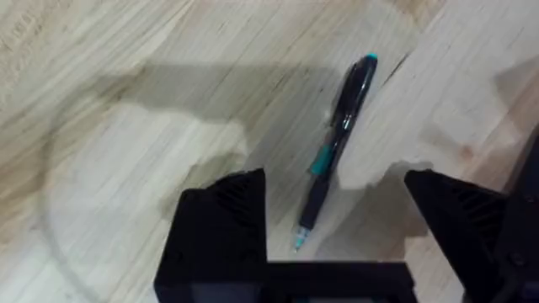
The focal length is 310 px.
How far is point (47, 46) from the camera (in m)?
0.194
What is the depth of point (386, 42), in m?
0.220
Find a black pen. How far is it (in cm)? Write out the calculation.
Position in the image: (360, 76)
Opposite edges: (294, 245), (368, 55)
Size in pixels = sqrt((368 - 294)^2 + (245 - 55)^2) = 204 px
Real size: about 14.3 cm
Depth = focal length * real size / size in pixels = 310 * 14.3 / 204 = 21.7 cm
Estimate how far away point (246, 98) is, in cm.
21.1
